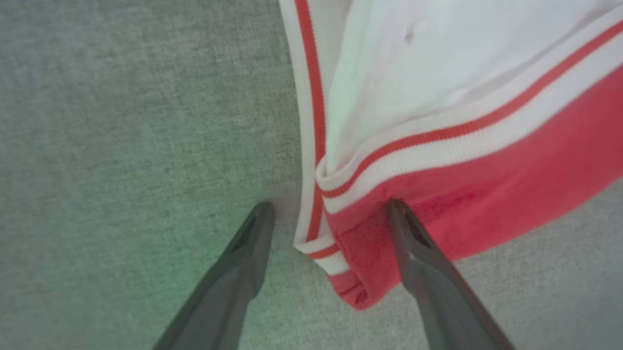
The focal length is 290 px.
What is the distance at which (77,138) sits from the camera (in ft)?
0.288

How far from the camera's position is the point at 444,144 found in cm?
8.5

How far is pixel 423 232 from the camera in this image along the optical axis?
8.0cm

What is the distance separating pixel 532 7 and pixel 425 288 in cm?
8.9

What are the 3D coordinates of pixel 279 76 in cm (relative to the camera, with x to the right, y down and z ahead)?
(-1.0, -3.0, 8.6)

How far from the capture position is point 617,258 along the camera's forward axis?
0.123m

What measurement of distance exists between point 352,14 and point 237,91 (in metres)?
0.041

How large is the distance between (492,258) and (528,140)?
0.054 metres

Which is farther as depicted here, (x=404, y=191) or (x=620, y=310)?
(x=620, y=310)

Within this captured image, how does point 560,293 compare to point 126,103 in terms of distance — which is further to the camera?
point 560,293

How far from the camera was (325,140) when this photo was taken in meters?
0.091

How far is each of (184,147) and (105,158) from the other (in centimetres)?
2.4

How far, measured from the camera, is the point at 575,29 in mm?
81

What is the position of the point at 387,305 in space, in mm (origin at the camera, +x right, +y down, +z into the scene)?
(31, 53, 117)

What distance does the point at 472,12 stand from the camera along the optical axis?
77mm

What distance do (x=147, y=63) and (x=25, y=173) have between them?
5.1 cm

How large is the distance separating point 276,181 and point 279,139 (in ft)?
0.045

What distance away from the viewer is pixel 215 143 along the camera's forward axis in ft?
0.297

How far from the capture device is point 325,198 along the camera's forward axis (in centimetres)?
9.2

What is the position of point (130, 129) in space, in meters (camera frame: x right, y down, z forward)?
(-0.053, -0.013, 0.088)

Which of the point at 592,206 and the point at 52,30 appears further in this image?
the point at 592,206
